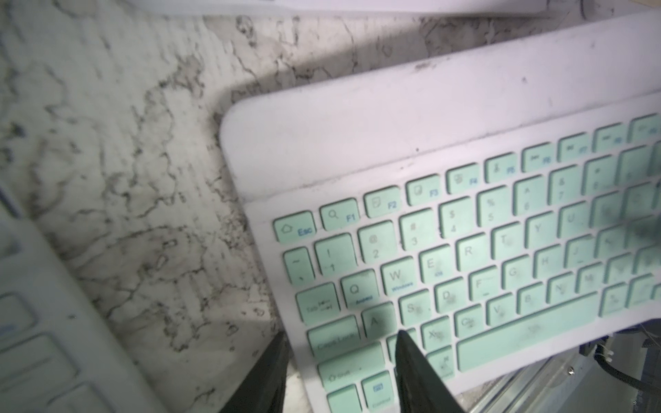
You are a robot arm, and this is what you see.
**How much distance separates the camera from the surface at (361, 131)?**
Roughly 7.6 cm.

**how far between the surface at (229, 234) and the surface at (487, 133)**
Roughly 9.7 cm.

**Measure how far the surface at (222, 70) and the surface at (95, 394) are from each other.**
Roughly 9.6 cm.

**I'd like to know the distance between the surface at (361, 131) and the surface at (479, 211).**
Roughly 5.4 cm.

